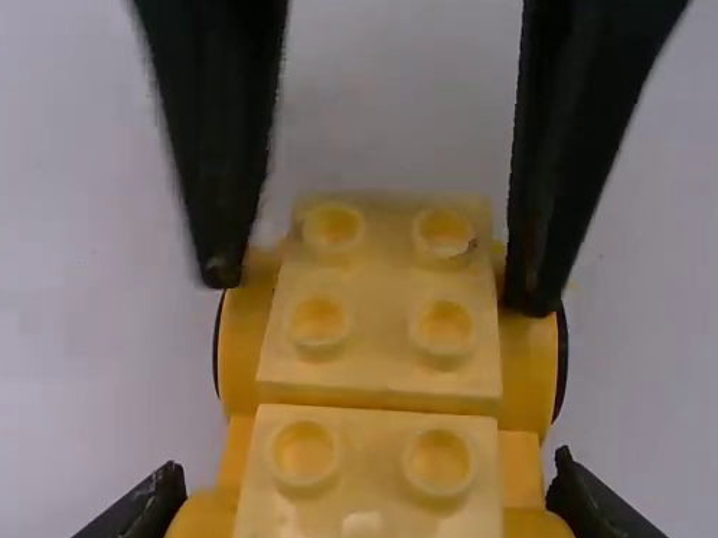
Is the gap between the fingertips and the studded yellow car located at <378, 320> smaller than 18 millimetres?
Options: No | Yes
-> No
